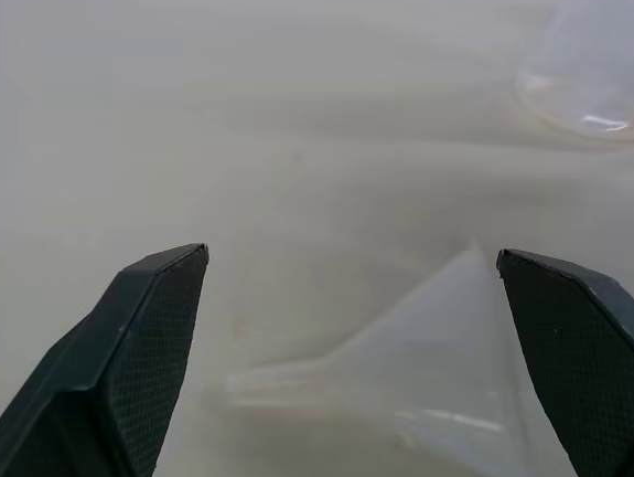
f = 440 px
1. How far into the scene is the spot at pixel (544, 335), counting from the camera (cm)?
8cm
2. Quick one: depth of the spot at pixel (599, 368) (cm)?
7cm
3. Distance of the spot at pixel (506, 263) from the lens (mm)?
99mm
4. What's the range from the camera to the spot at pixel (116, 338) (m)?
0.06m
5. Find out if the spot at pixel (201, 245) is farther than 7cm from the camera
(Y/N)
Y
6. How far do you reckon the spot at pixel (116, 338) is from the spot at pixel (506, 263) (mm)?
82mm
